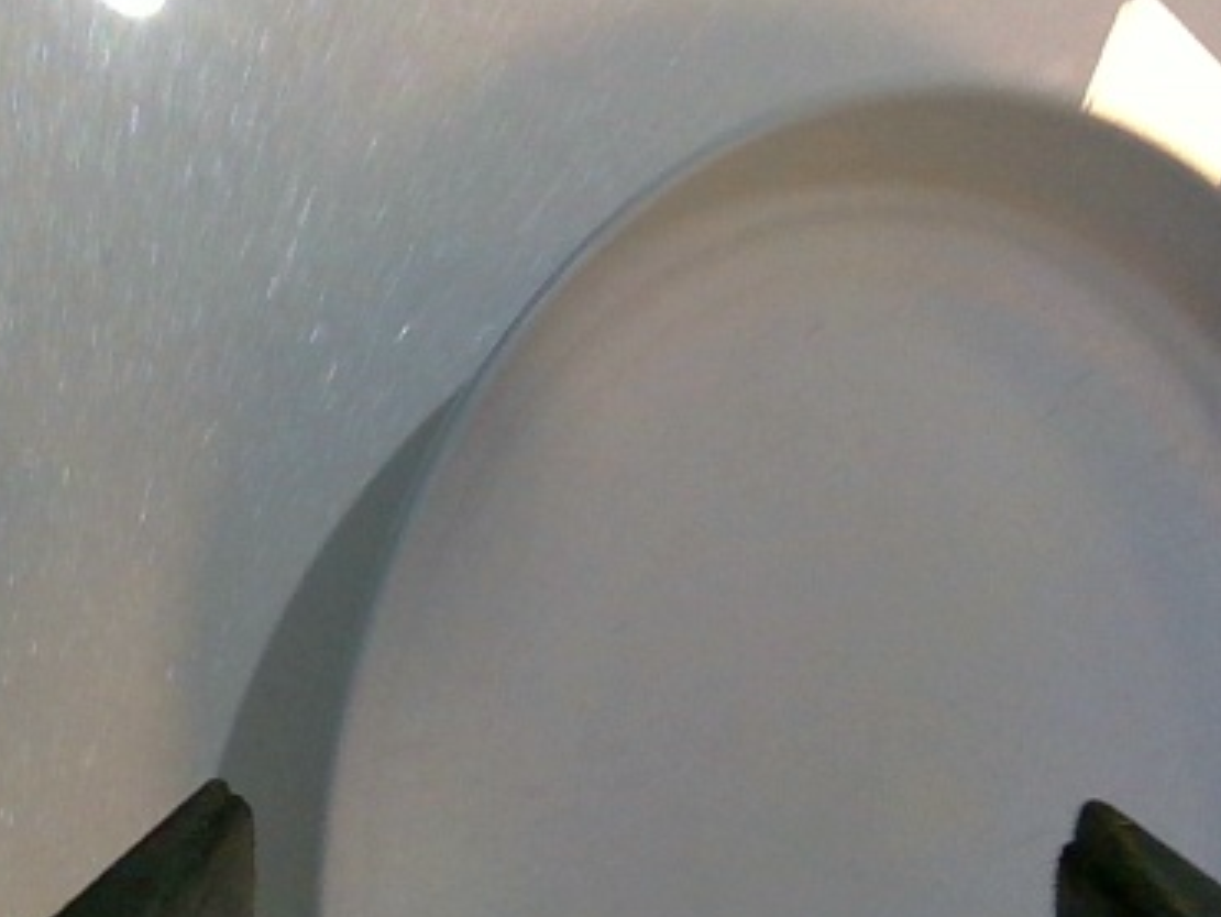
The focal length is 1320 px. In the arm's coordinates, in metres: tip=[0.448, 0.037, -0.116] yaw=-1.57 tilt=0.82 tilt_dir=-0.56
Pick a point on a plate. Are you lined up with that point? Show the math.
Plate: at (899, 743)
Going straight down, the gripper lands at: (346, 803)
Error right in the picture: about 0.080 m
Error up in the picture: about 0.009 m
Picture right, in the arm's axes = (cos(yaw), sin(yaw)) = (cos(-1.57), sin(-1.57)) = (0.001, -1.000)
Picture up, in the arm's axes = (-sin(yaw), cos(yaw)) = (1.000, 0.001)
Move = error right * picture right + error up * picture up = 0.080 * (0.001, -1.000) + 0.009 * (1.000, 0.001) = (0.009, -0.080) m
New position = tip + move = (0.448, 0.037) + (0.009, -0.080) = (0.457, -0.043) m
Length of the move = sqrt(0.009^2 + (-0.080)^2) = 0.081 m
Lined up (within 0.02 m)? 0.081 >= 0.02, so no
